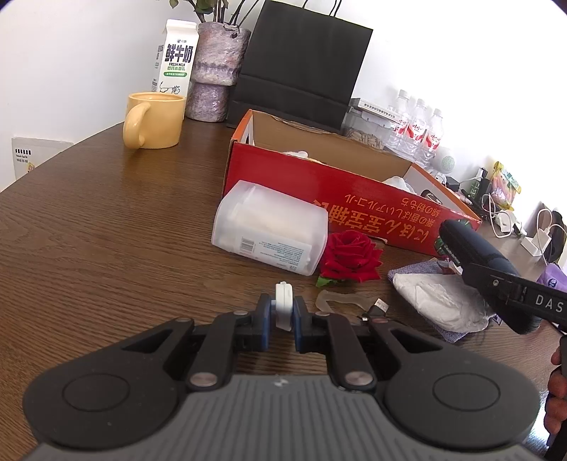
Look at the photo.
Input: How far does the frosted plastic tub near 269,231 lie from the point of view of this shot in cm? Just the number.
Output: 18.9
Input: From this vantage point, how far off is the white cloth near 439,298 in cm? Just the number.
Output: 18.2
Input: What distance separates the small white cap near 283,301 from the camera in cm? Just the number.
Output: 14.1
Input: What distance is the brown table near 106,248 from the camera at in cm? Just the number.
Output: 17.1
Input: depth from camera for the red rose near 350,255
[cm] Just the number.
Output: 20.3
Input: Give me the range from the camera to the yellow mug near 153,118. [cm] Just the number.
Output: 31.9
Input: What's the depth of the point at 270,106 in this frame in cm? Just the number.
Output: 54.1
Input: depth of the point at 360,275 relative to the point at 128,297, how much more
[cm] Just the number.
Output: 5.5
